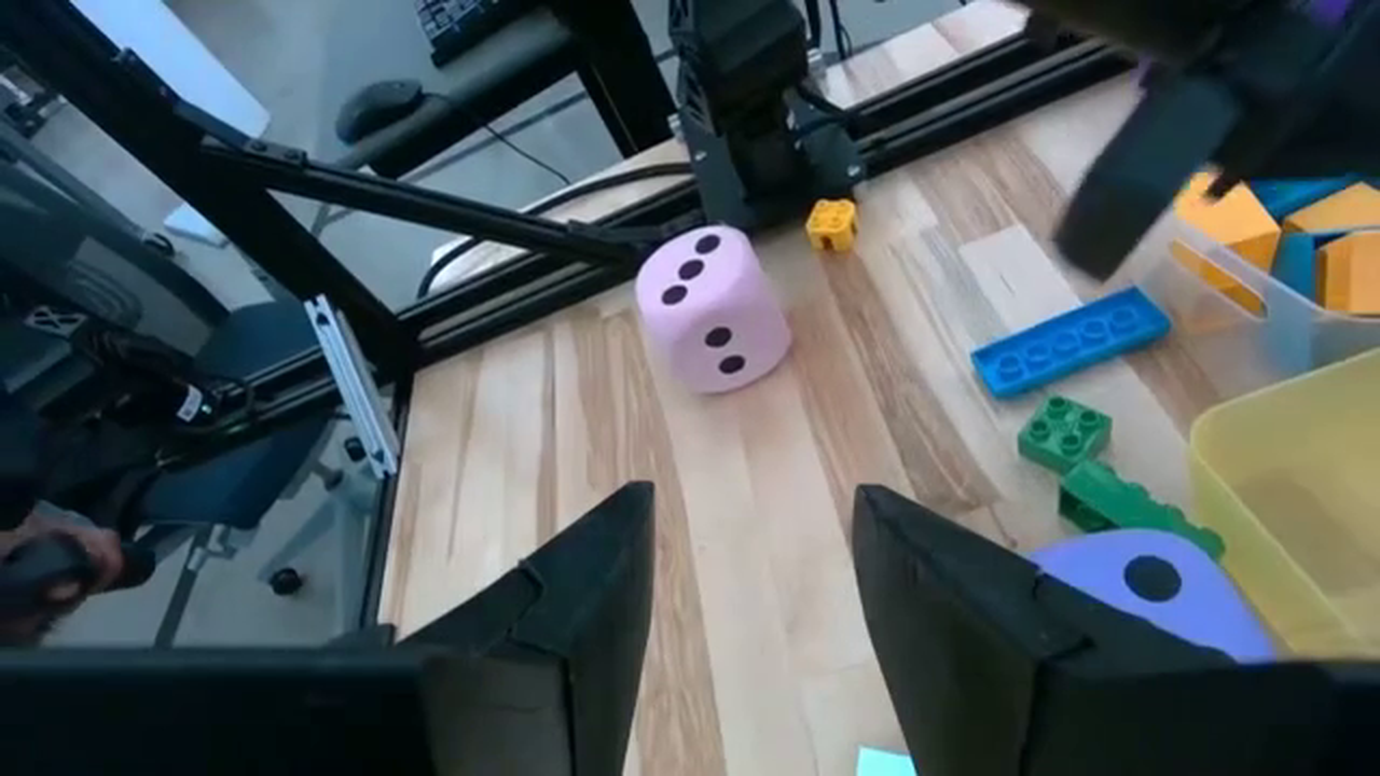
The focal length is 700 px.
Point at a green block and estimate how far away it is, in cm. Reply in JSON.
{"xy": [1066, 434], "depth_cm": 34.6}
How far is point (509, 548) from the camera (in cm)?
46.9
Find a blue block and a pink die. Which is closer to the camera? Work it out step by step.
Blue block: at (1113, 324), depth ≈ 38.0 cm
Pink die: at (706, 302), depth ≈ 41.9 cm
Compare the depths: 38.0 < 41.9
Closer: blue block
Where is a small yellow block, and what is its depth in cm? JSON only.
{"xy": [831, 225], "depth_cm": 50.3}
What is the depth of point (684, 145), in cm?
66.8
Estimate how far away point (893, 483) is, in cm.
39.1
